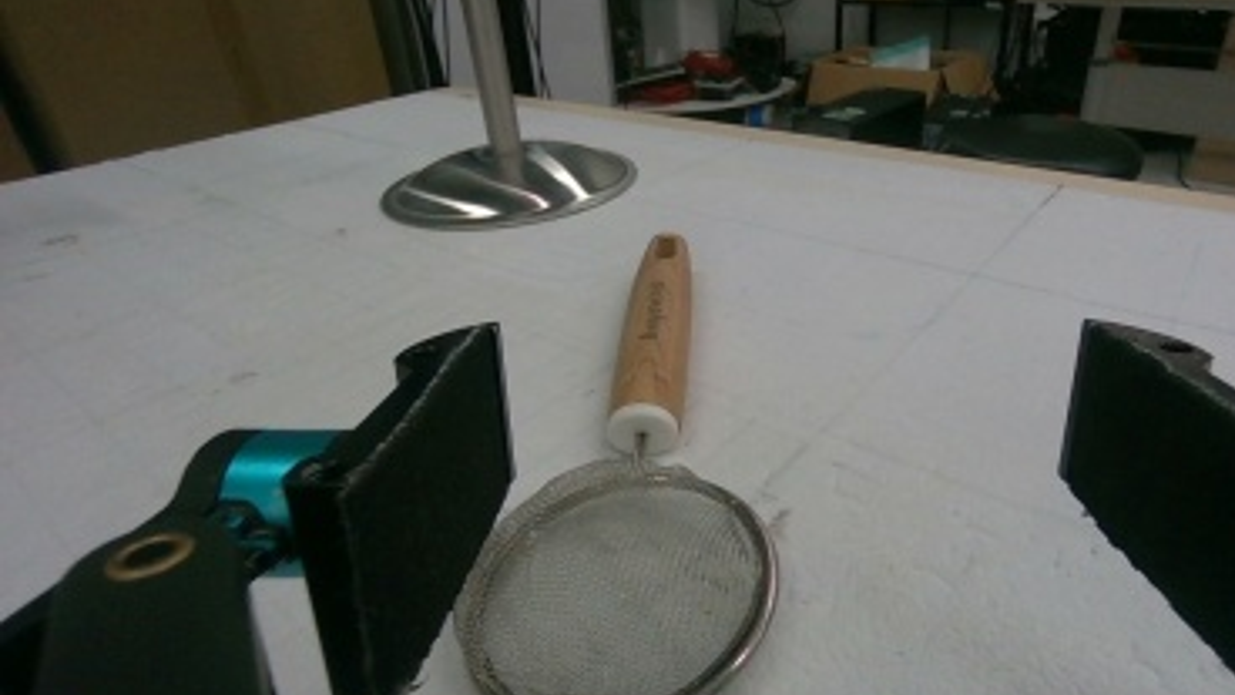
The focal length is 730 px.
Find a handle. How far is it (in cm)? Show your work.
Pixel: (652, 337)
Endpoints: (619, 343), (690, 348)
Span in pixels = sqrt((690 - 619)**2 + (348 - 343)**2) = 71 px
Actual span ~ 2.2 cm
Distance from the camera = focal length * actual span / span in pixels = 730 * 2.2 / 71 = 22.6 cm
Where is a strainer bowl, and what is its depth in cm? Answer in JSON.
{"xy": [622, 616], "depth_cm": 16.0}
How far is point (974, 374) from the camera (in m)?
0.236
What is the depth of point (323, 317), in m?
0.293
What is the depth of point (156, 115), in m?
1.640
